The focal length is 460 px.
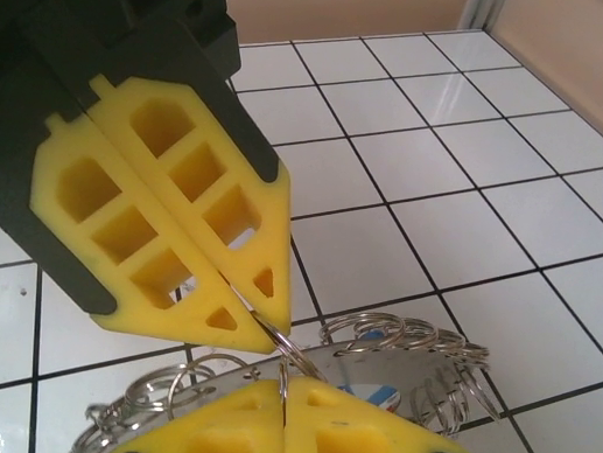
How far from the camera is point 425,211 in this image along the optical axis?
17.09 inches

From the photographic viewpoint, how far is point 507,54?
26.09 inches

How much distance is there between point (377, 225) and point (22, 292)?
291mm

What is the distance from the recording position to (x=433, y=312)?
361mm

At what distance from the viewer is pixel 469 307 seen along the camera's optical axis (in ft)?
1.208

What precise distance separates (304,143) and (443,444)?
1.415 feet

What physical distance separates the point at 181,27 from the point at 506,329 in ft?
1.133

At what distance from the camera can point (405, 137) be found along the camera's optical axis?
50.6cm

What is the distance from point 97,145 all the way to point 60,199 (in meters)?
0.013

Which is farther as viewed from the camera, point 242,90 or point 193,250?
point 242,90

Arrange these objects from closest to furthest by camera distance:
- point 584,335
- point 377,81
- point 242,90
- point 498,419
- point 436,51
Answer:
point 498,419 → point 584,335 → point 242,90 → point 377,81 → point 436,51

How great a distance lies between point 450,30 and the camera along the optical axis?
69.3 centimetres

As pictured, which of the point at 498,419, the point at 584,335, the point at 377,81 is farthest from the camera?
the point at 377,81

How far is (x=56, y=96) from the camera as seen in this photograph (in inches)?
3.38

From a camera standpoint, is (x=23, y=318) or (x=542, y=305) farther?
(x=542, y=305)

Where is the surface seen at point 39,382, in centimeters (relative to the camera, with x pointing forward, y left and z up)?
(28.6, 17.0, -10.1)

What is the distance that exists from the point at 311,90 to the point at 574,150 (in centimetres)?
30.0

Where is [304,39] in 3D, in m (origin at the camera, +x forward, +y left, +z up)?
(0.671, -0.005, 0.271)

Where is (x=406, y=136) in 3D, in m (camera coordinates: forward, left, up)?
(0.508, -0.113, 0.098)

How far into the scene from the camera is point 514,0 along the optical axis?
2.283ft

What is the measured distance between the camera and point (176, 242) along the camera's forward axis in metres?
0.091

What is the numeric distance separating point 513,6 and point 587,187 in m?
0.357

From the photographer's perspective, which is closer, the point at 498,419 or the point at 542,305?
the point at 498,419
